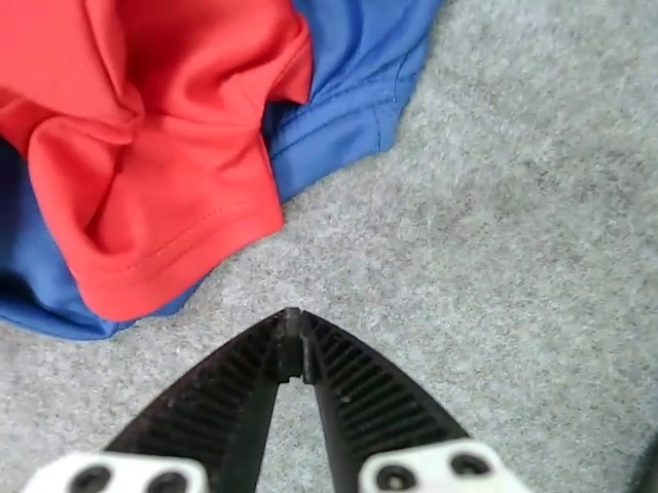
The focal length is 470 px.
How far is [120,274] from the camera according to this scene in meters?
0.143

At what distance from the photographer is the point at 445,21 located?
0.516 ft

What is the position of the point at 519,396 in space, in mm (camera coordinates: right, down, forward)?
(90, 69, 208)

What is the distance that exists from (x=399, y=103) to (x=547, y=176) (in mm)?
64

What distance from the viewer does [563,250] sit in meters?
0.185

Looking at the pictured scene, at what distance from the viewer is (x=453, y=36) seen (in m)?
0.159

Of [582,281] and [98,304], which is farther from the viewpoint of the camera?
[582,281]

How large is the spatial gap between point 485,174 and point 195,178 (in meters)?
0.106

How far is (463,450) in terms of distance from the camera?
77 mm

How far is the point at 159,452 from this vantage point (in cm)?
7.9

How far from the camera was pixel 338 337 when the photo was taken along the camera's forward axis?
11.5cm

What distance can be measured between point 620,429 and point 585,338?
0.055m

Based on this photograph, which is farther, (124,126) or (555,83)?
(555,83)

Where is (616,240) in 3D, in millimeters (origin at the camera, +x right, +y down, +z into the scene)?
(116, 0, 183)

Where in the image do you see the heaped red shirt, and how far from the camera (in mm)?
(155, 155), 159 mm

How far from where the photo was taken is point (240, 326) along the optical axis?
199 millimetres

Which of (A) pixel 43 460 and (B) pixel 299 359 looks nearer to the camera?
(B) pixel 299 359

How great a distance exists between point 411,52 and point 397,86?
11mm
